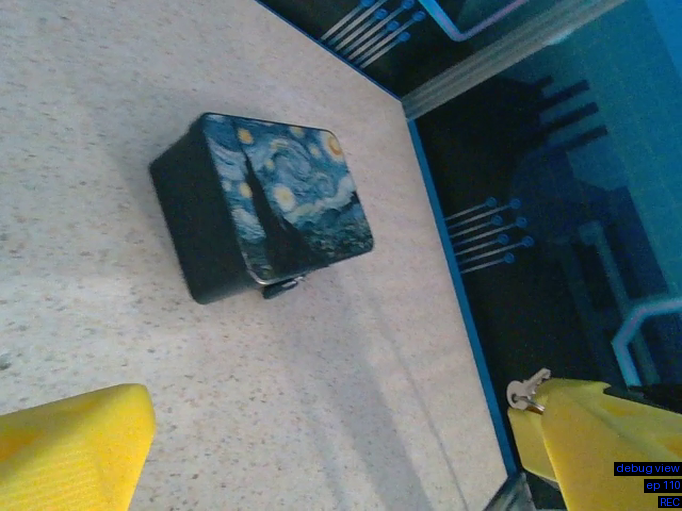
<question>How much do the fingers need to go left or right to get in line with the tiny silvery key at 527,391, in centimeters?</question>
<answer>8.8 cm to the right</answer>
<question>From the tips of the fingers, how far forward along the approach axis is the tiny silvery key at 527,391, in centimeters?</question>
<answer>8.3 cm</answer>
